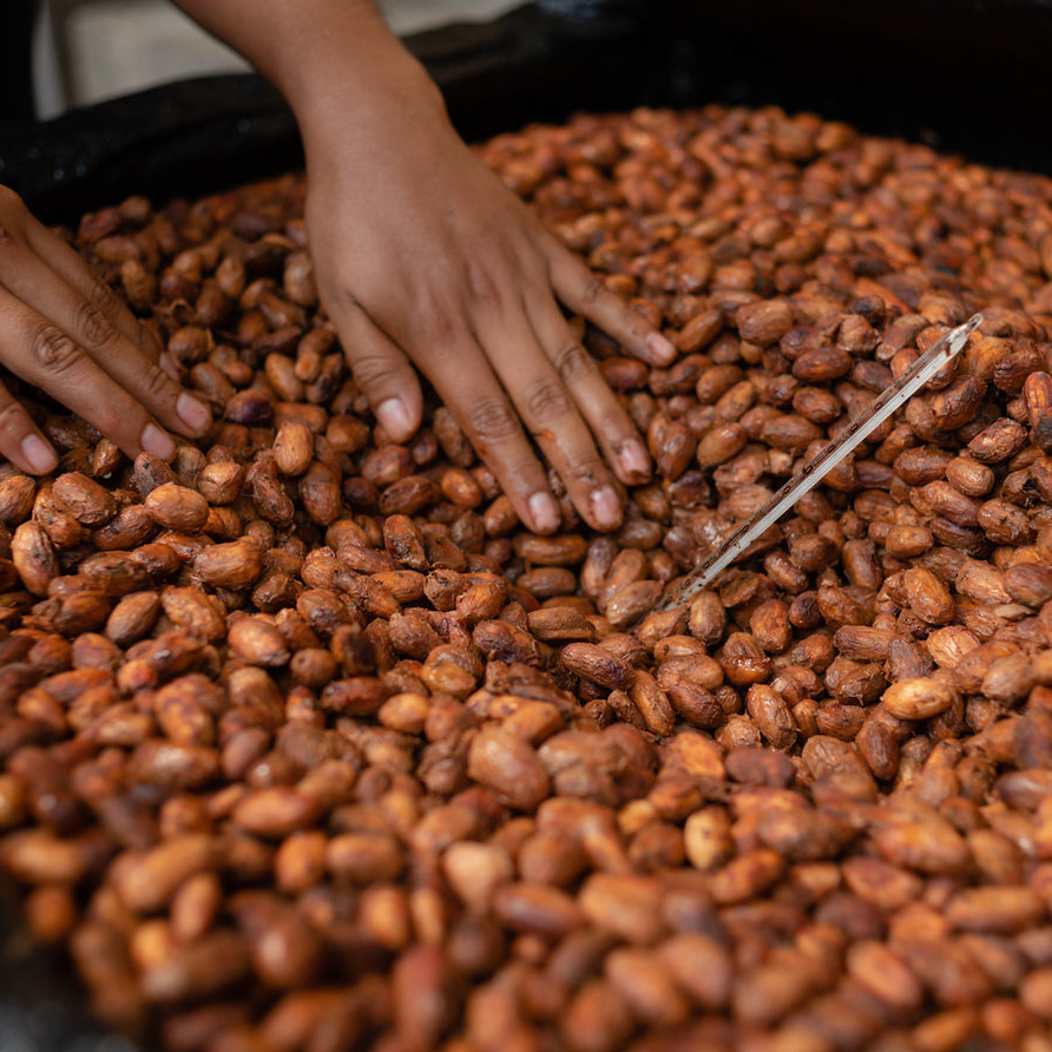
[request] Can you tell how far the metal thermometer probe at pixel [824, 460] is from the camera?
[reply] It's 47.4 centimetres away.
